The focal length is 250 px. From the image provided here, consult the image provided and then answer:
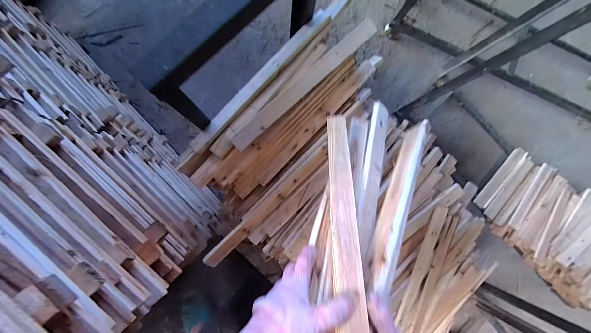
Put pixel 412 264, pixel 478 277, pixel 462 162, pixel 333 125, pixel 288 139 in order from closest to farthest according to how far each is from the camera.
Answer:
1. pixel 333 125
2. pixel 288 139
3. pixel 412 264
4. pixel 478 277
5. pixel 462 162

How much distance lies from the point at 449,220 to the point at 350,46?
0.644 meters

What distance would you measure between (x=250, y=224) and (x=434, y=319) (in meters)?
0.960

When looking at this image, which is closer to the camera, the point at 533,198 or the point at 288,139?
the point at 288,139

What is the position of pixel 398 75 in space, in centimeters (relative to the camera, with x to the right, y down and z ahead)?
(70.6, -62.6, 171.8)

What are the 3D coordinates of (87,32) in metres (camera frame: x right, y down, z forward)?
(-1.235, -0.792, 1.485)

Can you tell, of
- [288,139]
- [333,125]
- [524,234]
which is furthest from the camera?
[524,234]

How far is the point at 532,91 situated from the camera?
1688mm

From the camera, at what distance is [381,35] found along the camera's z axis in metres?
1.690

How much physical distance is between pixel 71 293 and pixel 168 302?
26.67 inches

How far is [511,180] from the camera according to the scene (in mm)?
1555

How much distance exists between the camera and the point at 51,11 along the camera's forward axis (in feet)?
4.759

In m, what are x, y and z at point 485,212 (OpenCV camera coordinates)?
(1.175, 0.286, 1.549)

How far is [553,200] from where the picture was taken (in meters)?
1.475

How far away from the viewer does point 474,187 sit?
97.6 centimetres

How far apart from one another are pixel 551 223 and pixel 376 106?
1.617m

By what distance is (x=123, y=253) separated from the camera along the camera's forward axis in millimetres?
445

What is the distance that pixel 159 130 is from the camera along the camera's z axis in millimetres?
1507

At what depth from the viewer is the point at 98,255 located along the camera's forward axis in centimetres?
41.1

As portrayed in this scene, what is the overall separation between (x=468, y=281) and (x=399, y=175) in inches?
39.83

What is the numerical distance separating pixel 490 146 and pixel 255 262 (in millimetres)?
1687

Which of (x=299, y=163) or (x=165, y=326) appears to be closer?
(x=299, y=163)

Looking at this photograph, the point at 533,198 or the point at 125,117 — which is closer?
the point at 125,117
